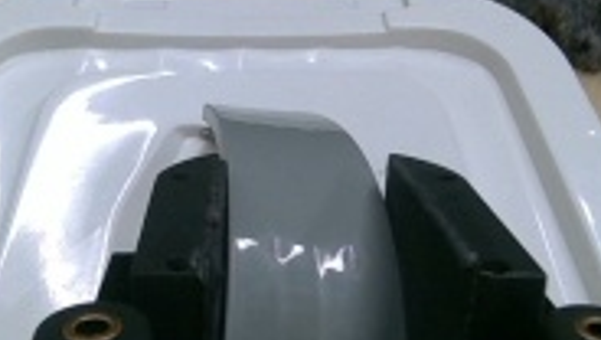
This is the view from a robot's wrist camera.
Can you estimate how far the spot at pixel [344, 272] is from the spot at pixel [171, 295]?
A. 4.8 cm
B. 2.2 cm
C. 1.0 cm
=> B
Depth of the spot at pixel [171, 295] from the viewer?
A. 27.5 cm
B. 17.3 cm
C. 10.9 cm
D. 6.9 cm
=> D
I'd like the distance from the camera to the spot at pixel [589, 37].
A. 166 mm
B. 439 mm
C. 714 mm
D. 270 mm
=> B
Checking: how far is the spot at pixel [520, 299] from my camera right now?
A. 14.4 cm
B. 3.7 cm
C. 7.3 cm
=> C
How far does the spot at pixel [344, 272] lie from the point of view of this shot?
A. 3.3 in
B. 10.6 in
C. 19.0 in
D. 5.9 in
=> A
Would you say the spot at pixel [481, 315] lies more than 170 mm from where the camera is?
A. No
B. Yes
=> A
